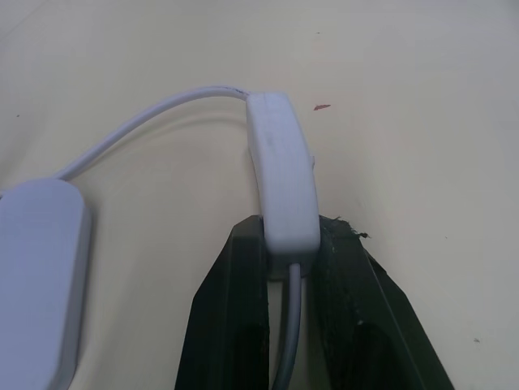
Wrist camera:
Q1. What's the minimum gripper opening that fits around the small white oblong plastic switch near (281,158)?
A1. 0.015 meters

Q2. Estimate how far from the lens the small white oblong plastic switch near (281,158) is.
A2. 0.088 meters

